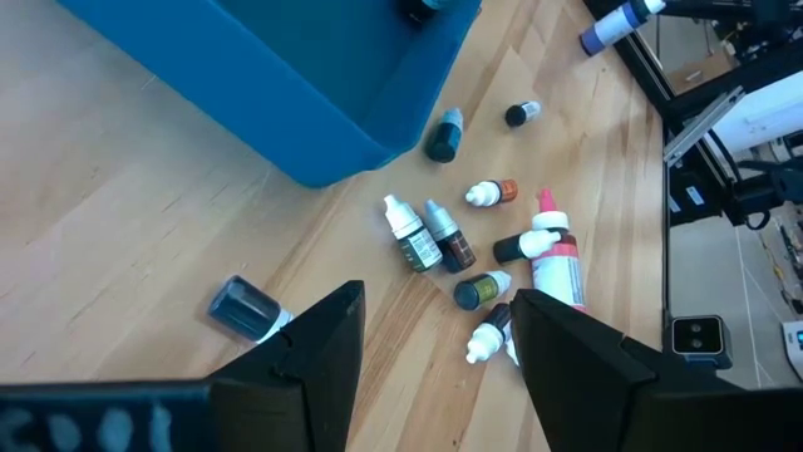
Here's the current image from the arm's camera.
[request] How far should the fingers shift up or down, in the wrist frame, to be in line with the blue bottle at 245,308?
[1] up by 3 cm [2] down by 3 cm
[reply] [2]
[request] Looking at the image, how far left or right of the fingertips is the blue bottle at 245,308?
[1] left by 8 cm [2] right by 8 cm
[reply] [1]
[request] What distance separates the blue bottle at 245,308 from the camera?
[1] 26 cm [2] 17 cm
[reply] [2]
